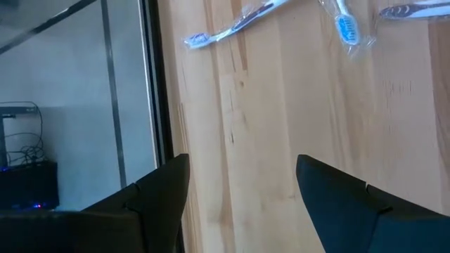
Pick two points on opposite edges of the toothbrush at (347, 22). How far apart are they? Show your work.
Actual size ≈ 1.9 cm
Opposite edges: (336, 27), (355, 19)
Apparent size = √((355 - 336)² + (27 - 19)²) = 21 px
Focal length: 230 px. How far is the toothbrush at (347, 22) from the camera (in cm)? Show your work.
Depth = focal length × actual size / apparent size = 230 × 1.9 / 21 = 20.8 cm
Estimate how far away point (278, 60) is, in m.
0.269
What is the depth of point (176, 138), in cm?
35.5
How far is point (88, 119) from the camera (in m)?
2.031
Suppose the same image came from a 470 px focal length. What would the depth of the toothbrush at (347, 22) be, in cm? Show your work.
Depth = focal length × actual size / apparent size = 470 × 1.9 / 21 = 42.5 cm
